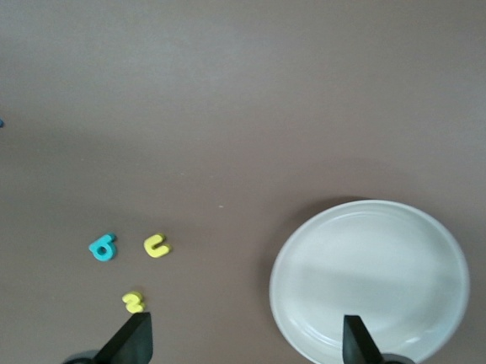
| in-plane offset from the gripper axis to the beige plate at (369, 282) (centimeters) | right 12 / down 5 |
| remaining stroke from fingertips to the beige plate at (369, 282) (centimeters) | 18 |
